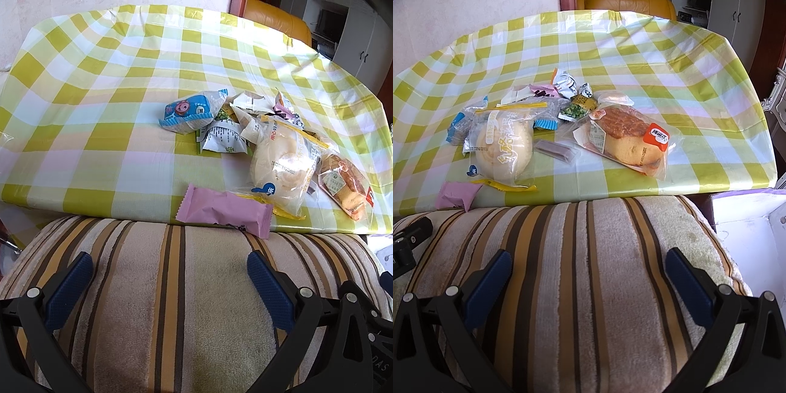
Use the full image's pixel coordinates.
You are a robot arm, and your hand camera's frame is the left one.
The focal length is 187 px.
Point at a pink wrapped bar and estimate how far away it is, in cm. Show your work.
Pixel: (225, 210)
Edges: (222, 225), (229, 191)
Size in the image = √((229 - 222)² + (225 - 191)²) = 35 px
Actual size ≈ 3.1 cm
Distance from the camera = focal length × actual size / size in the image = 187 × 3.1 / 35 = 16.6 cm
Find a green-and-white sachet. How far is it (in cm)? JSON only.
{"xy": [222, 138], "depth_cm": 19.9}
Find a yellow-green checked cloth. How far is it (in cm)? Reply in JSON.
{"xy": [109, 91], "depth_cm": 28.8}
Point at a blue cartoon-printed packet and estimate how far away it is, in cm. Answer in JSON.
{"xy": [189, 112], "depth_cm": 19.4}
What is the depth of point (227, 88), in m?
0.319
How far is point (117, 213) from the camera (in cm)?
17.7
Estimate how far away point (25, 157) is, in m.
0.202
